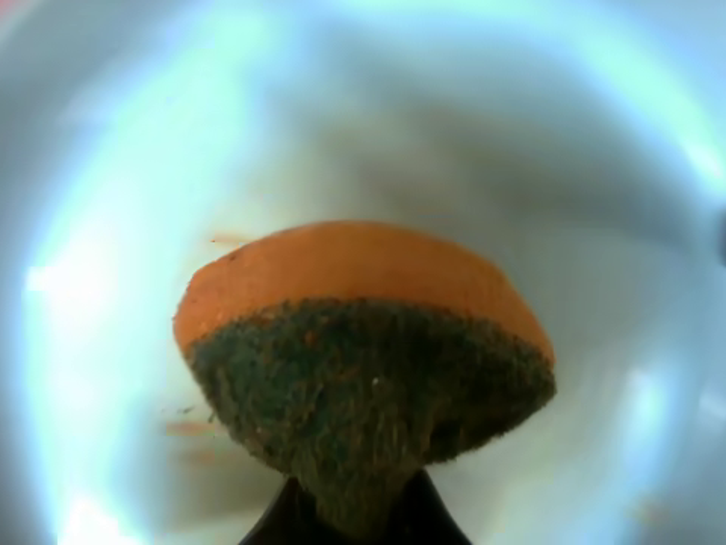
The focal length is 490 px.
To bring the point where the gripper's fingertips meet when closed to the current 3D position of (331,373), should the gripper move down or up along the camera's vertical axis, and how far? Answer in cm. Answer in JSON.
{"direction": "up", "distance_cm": 2.0}

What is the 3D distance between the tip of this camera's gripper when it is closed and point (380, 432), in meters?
0.029

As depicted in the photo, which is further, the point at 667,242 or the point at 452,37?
the point at 667,242

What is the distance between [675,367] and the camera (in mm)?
129

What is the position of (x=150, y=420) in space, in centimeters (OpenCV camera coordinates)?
(-3.8, 2.6, 8.7)

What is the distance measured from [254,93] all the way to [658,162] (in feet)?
0.307

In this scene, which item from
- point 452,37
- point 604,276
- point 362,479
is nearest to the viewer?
point 362,479

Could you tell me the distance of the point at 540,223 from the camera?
111 millimetres

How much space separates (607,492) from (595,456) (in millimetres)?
12

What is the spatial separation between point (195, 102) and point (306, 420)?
0.181ft

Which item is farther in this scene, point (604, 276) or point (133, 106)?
point (604, 276)

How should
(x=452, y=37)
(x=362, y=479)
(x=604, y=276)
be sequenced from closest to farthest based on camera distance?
1. (x=362, y=479)
2. (x=452, y=37)
3. (x=604, y=276)

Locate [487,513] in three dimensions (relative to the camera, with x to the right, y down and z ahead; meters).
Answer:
(0.030, 0.058, 0.117)

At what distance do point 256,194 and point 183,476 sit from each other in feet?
0.175

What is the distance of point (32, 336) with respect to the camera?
0.080 meters

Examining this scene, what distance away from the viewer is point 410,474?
0.233 ft

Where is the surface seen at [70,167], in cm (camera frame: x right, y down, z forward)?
(-4.7, -1.7, 7.9)

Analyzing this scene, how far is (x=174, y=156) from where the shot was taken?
83 mm

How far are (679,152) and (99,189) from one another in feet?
0.407

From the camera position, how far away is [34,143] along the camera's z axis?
0.077 meters

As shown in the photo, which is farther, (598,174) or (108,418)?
(598,174)

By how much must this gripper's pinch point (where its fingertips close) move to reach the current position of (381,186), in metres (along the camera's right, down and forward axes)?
(0.005, -0.051, 0.001)

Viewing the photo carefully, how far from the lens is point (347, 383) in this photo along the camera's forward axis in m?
0.070

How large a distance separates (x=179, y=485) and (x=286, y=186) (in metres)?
0.058

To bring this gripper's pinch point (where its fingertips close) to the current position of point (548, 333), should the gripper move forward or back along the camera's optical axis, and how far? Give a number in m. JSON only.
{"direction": "forward", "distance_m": 0.021}

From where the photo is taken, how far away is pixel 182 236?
85 mm

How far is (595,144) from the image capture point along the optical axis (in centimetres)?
11.1
